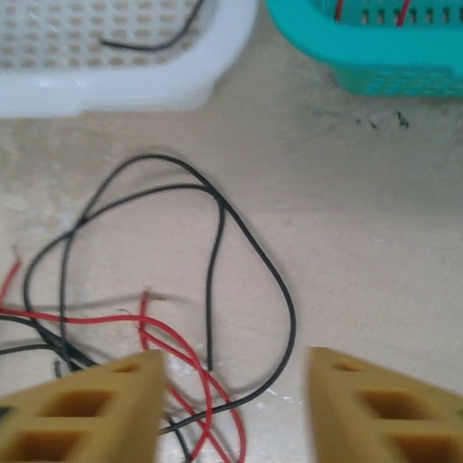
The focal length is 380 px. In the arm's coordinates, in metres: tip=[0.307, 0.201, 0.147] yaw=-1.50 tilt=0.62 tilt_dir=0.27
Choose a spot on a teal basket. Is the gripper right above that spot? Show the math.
Teal basket: pixel (454, 48)
Spot straight below the gripper: (271, 318)
Offset right in the image ≈ 0.066 m
Offset up in the image ≈ 0.093 m
Image right, in the arm's axes = (cos(yaw), sin(yaw)) = (cos(-1.50), sin(-1.50)) = (0.071, -0.997)
Image up, in the arm's axes = (-sin(yaw), cos(yaw)) = (0.997, 0.071)
Move = offset right × image right + offset up × image up = 0.066 × (0.071, -0.997) + 0.093 × (0.997, 0.071) = (0.097, -0.059) m
Target = tip + move = (0.307, 0.201) + (0.097, -0.059) = (0.404, 0.142) m
Distance to move = √(0.097² + (-0.059)²) = 0.114 m
Lined up (within 0.02 m)? 0.114 ≥ 0.02, so no
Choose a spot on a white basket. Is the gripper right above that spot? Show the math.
White basket: pixel (9, 58)
Spot straight below the gripper: (271, 318)
Offset right in the image ≈ -0.173 m
Offset up in the image ≈ 0.171 m
Image right, in the arm's axes = (cos(yaw), sin(yaw)) = (cos(-1.50), sin(-1.50)) = (0.071, -0.997)
Image up, in the arm's axes = (-sin(yaw), cos(yaw)) = (0.997, 0.071)
Move = offset right × image right + offset up × image up = -0.173 × (0.071, -0.997) + 0.171 × (0.997, 0.071) = (0.158, 0.185) m
Target = tip + move = (0.307, 0.201) + (0.158, 0.185) = (0.465, 0.386) m
Distance to move = √(0.158² + 0.185²) = 0.243 m
Lined up (within 0.02 m)? 0.243 ≥ 0.02, so no
